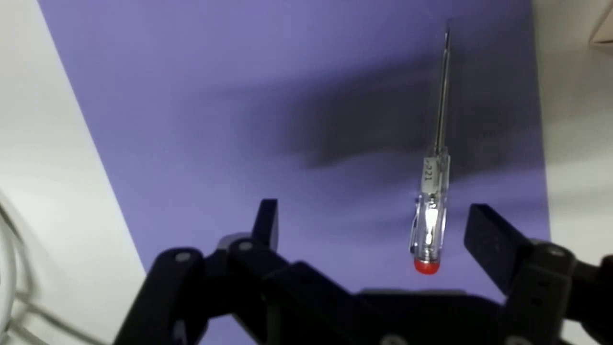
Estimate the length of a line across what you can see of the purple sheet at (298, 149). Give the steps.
Actual size ≈ 26.6 cm
Edges: (98, 149), (542, 149)
Size in the image = 542 − 98 = 444 px
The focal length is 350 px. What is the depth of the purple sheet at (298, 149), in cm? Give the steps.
Distance = focal length × actual size / size in the image = 350 × 26.6 / 444 = 21.0 cm
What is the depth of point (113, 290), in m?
0.245
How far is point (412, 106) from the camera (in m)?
0.202
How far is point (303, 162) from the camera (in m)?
0.214
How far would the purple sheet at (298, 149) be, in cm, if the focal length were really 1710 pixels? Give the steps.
Distance = focal length × actual size / size in the image = 1710 × 26.6 / 444 = 102.4 cm
